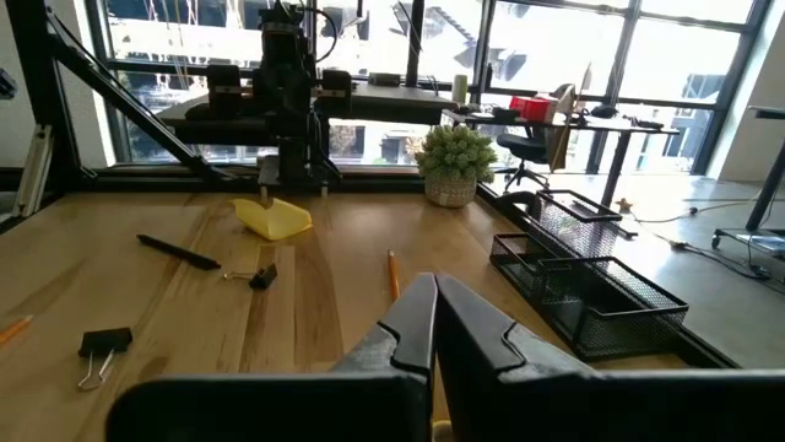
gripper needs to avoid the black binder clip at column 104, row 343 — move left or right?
right
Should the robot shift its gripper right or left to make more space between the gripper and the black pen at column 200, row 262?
right
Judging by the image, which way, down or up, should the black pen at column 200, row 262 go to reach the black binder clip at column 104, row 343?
down
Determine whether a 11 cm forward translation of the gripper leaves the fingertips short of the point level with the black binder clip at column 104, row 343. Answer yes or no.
yes
